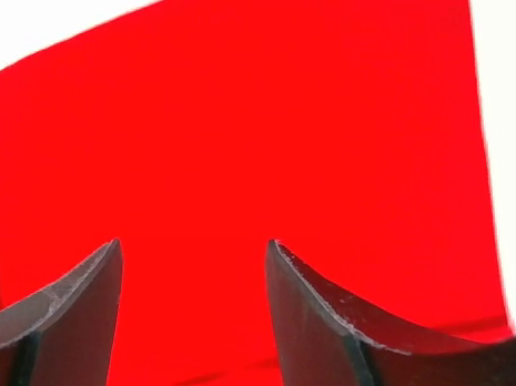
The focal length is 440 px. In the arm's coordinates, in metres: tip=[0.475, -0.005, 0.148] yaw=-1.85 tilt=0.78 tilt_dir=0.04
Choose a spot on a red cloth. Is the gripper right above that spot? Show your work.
Red cloth: pixel (290, 101)
Where the gripper would land: (255, 199)
Gap right in the picture ≈ 0.020 m
Gap up in the picture ≈ 0.060 m
Picture right, in the arm's axes = (cos(yaw), sin(yaw)) = (cos(-1.85), sin(-1.85)) = (-0.276, -0.961)
Picture up, in the arm's axes = (-sin(yaw), cos(yaw)) = (0.961, -0.276)
Move = gap right × picture right + gap up × picture up = 0.020 × (-0.276, -0.961) + 0.060 × (0.961, -0.276) = (0.052, -0.036) m
Goal = tip + move = (0.475, -0.005) + (0.052, -0.036) = (0.527, -0.041) m
Distance to move = √(0.052² + (-0.036)²) = 0.063 m
Lined up (within 0.02 m)? 0.063 ≥ 0.02, so no
